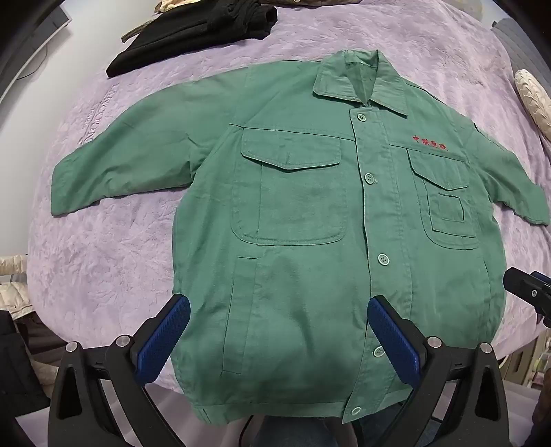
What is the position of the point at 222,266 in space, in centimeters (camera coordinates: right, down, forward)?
(-5.9, 3.7, 22.6)

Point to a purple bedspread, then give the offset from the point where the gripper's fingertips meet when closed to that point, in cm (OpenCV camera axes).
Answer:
(103, 248), offset (-27.4, -1.2, 12.1)

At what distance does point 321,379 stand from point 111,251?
0.336 m

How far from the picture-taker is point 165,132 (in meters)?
0.283

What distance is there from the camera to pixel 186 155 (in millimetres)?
260

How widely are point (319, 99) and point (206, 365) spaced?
15.87 inches

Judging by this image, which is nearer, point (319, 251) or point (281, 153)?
point (319, 251)

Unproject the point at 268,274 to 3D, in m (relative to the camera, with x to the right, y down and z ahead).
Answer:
(-0.009, 0.044, 0.223)

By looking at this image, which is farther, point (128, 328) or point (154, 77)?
point (154, 77)

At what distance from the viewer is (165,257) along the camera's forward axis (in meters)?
0.247

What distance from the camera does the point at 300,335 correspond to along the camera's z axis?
203 mm

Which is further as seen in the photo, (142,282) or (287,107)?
(287,107)

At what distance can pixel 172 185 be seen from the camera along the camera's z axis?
26.0cm

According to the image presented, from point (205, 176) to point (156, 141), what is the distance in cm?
13.9

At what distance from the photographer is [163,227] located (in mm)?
255

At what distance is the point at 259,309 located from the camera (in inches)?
8.47

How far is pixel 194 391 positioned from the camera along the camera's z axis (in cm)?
19.5

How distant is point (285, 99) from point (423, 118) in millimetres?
252

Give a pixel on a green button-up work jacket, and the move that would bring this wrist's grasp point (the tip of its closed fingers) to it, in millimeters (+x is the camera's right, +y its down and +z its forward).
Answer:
[303,220], offset (31, -50, 112)

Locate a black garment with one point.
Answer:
[193,31]
